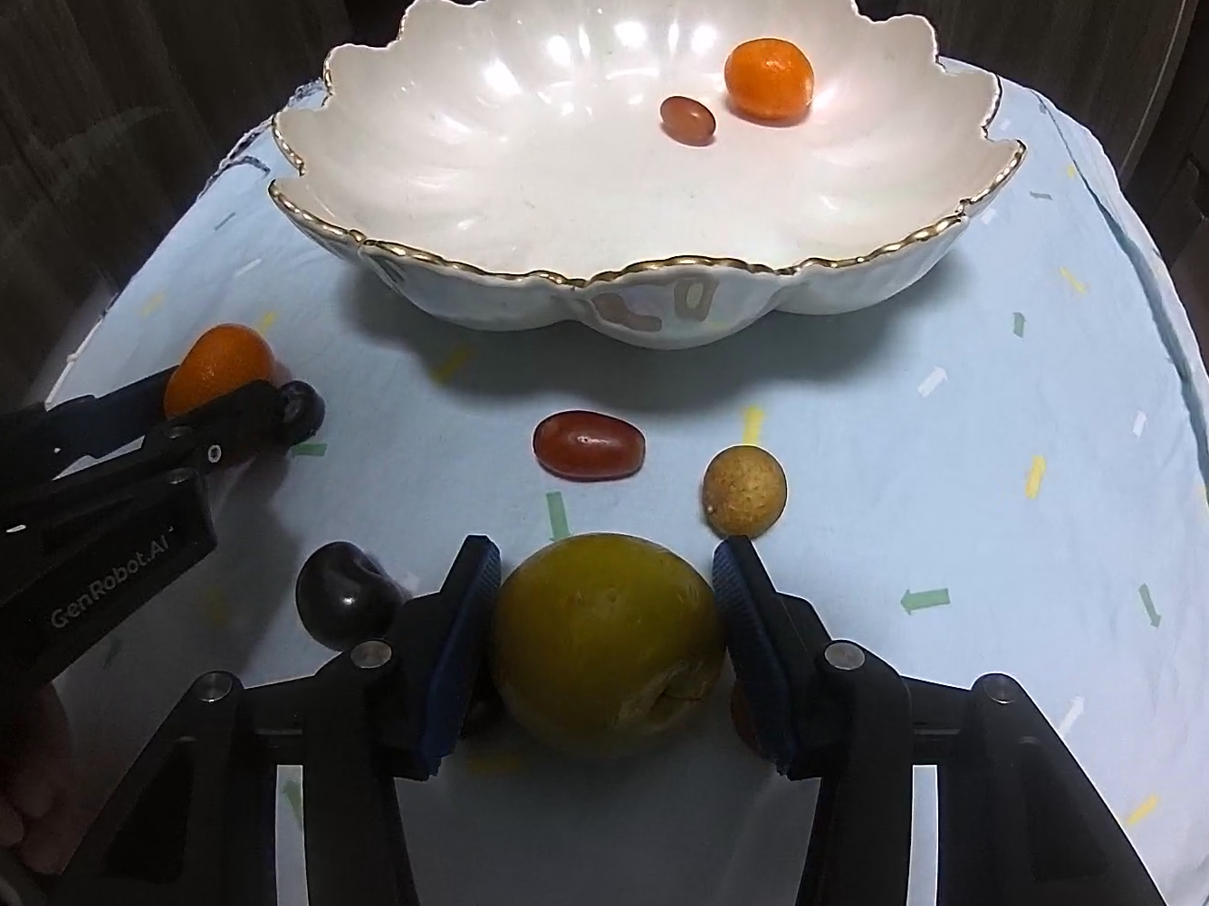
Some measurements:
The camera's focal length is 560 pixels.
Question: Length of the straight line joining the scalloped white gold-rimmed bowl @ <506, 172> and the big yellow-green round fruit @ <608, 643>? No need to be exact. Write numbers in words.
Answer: Eight inches

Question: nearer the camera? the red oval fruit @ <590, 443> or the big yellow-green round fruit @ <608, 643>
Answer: The big yellow-green round fruit

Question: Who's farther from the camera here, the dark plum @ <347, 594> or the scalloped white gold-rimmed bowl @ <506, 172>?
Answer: The scalloped white gold-rimmed bowl

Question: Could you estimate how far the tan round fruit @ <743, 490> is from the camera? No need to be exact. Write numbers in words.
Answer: Five inches

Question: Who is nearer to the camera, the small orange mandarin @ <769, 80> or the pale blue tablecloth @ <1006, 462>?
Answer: The pale blue tablecloth

